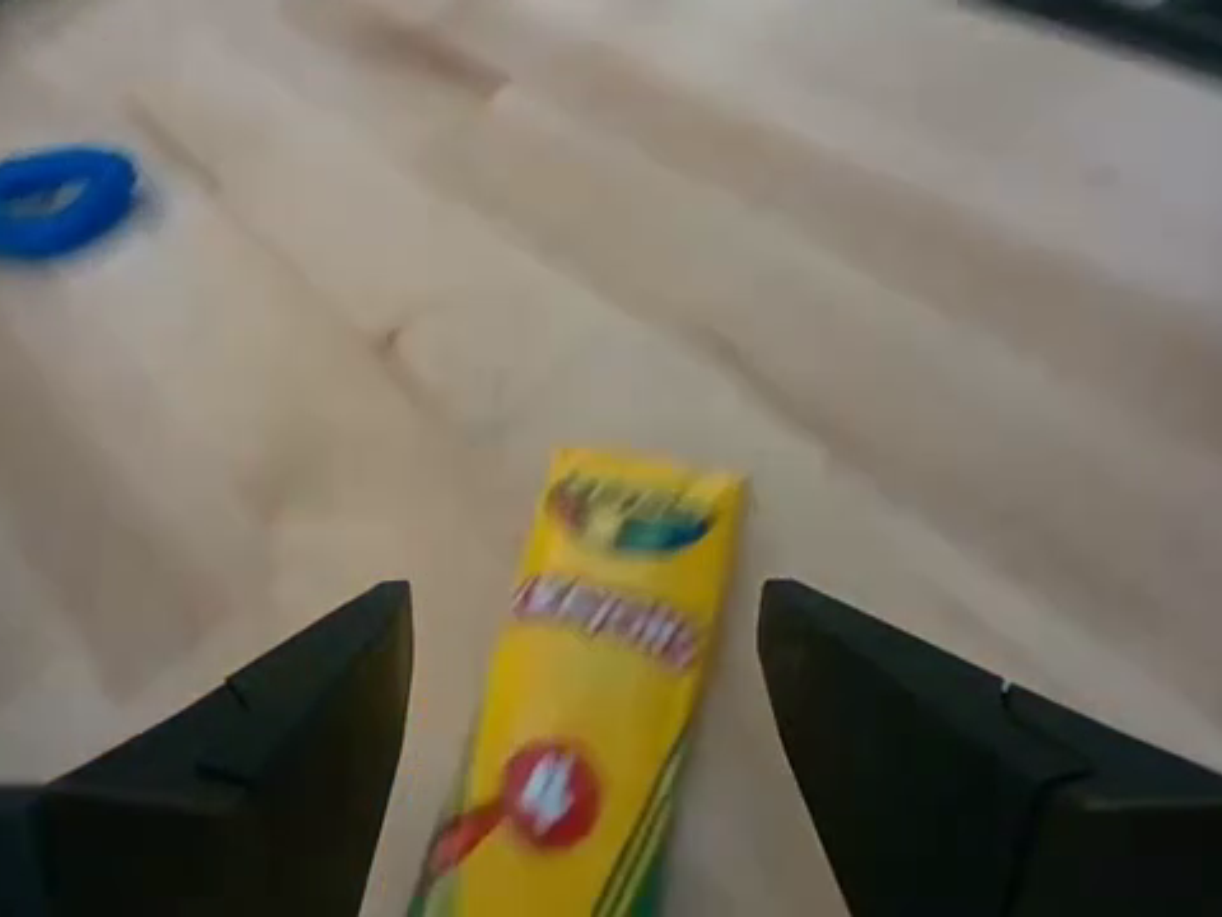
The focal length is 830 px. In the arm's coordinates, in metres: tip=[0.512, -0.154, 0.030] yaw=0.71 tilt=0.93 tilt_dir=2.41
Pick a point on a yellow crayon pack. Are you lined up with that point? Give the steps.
Yellow crayon pack: at (546, 844)
Where the gripper would land if it went straight down: (606, 659)
Gap right in the image ≈ -0.009 m
Gap up in the image ≈ -0.026 m
Image right, in the arm's axes = (cos(yaw), sin(yaw)) = (cos(0.71), sin(0.71)) = (0.758, 0.652)
Image up, in the arm's axes = (-sin(yaw), cos(yaw)) = (-0.652, 0.758)
Move = gap right * image right + gap up * image up = -0.009 * (0.758, 0.652) + (-0.026) * (-0.652, 0.758) = (0.010, -0.026) m
New position = tip + move = (0.512, -0.154) + (0.010, -0.026) = (0.522, -0.180) m
Distance to move = sqrt(0.010^2 + (-0.026)^2) = 0.028 m
Lined up (within 0.02 m)? 0.028 >= 0.02, so no
